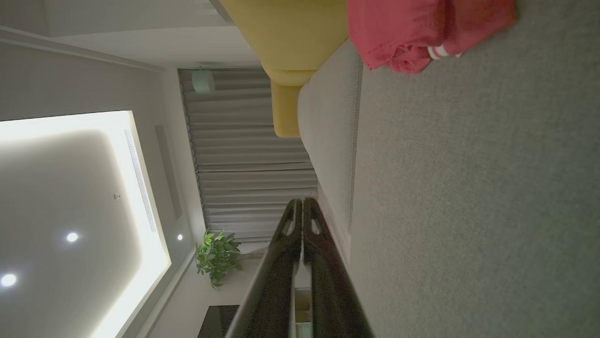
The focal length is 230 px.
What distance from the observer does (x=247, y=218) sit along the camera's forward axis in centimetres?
419.3

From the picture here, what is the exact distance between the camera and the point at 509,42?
4.46 inches

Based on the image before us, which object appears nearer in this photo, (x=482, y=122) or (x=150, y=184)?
(x=482, y=122)

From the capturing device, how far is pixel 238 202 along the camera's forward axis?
4072mm

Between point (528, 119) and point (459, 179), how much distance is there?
51 mm

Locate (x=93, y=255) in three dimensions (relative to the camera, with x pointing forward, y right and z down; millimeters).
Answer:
(2264, -2097, 684)

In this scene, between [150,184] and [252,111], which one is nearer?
[150,184]

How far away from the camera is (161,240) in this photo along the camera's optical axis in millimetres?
3245

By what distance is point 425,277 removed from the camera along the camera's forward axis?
0.19 m

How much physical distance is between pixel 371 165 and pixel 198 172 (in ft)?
13.08

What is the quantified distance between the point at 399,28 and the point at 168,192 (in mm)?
3995

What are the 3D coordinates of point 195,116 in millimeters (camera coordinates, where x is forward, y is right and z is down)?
(3547, -1617, -1097)

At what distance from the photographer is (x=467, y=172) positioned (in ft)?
0.47

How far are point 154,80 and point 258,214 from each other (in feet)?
8.41

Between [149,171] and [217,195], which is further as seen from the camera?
[217,195]

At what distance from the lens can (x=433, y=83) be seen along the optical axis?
0.17 metres

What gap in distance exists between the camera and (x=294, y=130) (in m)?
2.87

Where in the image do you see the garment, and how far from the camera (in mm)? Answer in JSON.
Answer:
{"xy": [422, 33], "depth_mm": 129}
